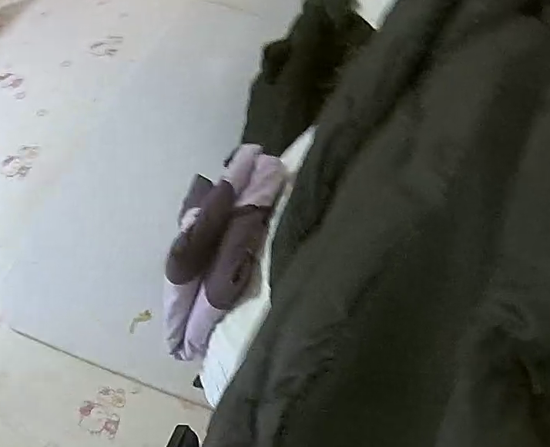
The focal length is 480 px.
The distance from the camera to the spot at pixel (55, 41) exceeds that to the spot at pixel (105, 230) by 29.2 centimetres.
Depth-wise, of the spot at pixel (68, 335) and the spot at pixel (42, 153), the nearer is the spot at pixel (68, 335).
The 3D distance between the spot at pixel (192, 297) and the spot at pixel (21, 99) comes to 99.4 centimetres.
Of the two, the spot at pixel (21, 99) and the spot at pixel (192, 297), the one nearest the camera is the spot at pixel (192, 297).
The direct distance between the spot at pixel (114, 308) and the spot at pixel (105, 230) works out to 21.2 centimetres.
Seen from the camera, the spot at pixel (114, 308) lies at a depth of 107.3 centimetres.
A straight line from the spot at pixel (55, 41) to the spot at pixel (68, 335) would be 104.9 centimetres long.
